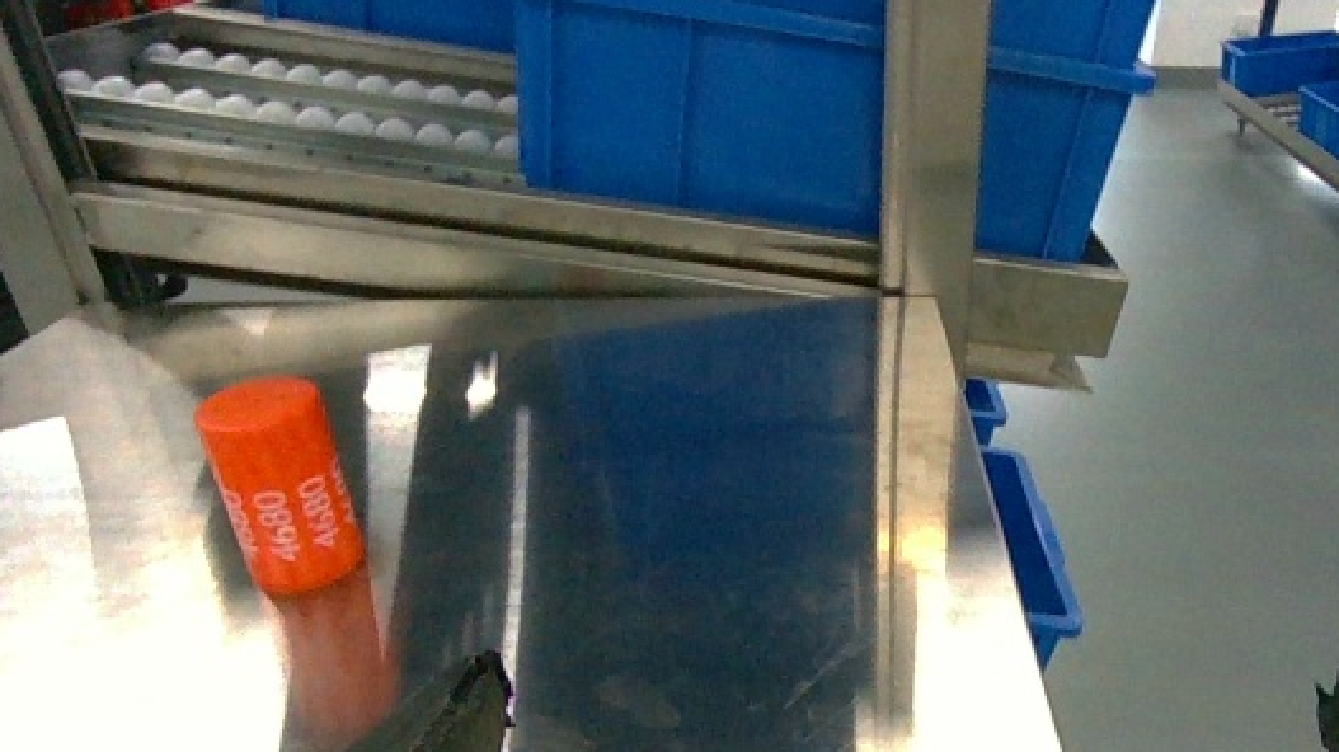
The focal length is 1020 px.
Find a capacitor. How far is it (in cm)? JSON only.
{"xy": [280, 483], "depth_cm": 41.1}
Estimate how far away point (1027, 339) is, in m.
0.813
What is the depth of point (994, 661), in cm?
40.7
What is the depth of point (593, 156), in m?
0.788
